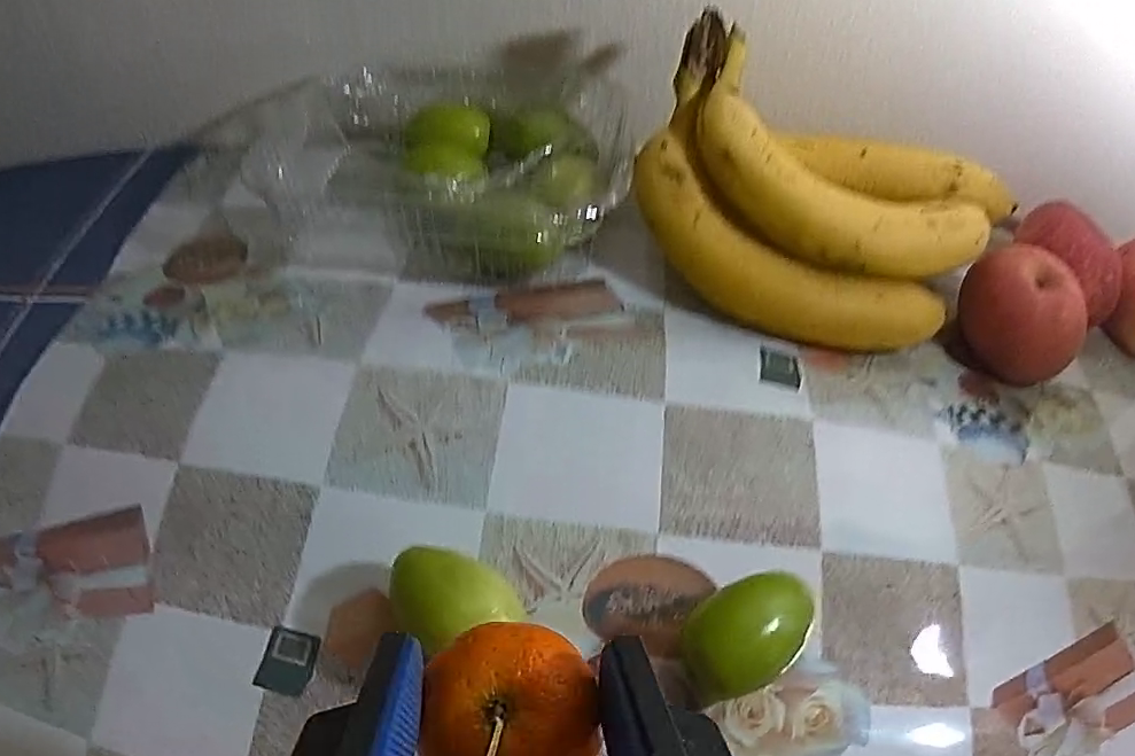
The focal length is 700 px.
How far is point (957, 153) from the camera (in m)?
0.34
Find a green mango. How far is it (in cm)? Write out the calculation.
Location: (442, 592)
Opposite edges: (395, 613), (496, 570)
Size in pixels = sqrt((496 - 395)^2 + (613 - 570)^2) = 110 px
Actual size ≈ 3.5 cm
Distance from the camera = focal length * actual size / size in pixels = 700 * 3.5 / 110 = 22.3 cm
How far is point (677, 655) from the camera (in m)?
0.24
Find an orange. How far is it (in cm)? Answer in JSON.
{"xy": [512, 696], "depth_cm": 11.0}
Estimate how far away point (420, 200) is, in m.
0.31
